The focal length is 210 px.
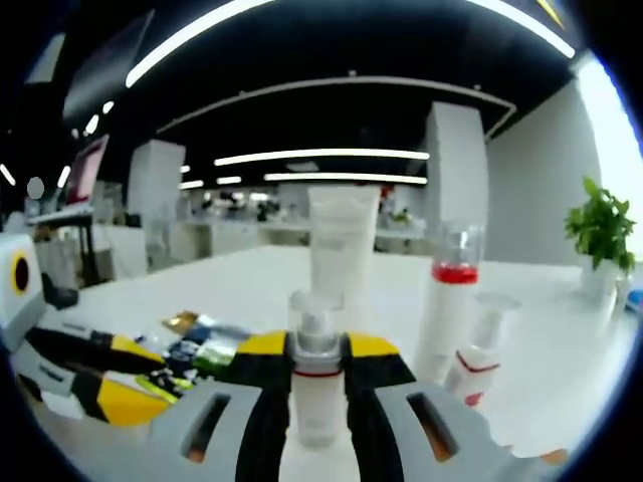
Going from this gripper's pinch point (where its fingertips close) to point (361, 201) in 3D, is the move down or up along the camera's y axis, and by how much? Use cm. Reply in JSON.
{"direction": "up", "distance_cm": 8.5}

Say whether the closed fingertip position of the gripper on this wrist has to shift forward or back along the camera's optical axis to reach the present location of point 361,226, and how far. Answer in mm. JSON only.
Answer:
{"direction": "forward", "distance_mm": 31}

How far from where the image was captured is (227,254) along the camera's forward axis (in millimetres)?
783

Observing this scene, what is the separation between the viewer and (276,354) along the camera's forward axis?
8.2 cm

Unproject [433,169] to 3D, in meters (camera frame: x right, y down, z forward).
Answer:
(1.550, -0.970, 2.484)

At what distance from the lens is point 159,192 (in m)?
3.27

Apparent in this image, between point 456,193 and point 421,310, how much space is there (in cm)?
246.2

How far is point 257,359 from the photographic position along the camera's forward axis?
0.08 meters

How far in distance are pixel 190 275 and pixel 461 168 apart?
2.86 meters

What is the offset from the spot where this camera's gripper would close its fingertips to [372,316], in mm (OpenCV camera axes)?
(79, 74, 213)

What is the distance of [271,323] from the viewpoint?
30.3cm

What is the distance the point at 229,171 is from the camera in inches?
187.62

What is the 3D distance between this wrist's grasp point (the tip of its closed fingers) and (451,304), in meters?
0.09

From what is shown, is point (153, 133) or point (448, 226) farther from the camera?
point (153, 133)

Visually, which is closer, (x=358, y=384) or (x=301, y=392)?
(x=358, y=384)

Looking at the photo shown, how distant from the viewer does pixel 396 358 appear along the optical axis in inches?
3.05

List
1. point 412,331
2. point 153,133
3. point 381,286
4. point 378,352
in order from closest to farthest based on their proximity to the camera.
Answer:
1. point 378,352
2. point 412,331
3. point 381,286
4. point 153,133

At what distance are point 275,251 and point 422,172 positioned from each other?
15.107 feet

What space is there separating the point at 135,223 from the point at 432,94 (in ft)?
17.31

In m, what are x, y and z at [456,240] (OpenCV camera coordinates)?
(0.110, 0.000, 0.146)

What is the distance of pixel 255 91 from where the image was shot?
2.35 metres

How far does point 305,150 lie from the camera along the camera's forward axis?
4.32 metres

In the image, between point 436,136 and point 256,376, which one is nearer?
point 256,376

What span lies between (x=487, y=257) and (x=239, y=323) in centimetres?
368.5

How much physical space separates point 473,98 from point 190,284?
3353 mm

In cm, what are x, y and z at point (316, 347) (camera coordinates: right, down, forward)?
(-0.1, 5.0, 9.2)

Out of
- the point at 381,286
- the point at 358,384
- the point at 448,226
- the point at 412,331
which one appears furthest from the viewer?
the point at 381,286
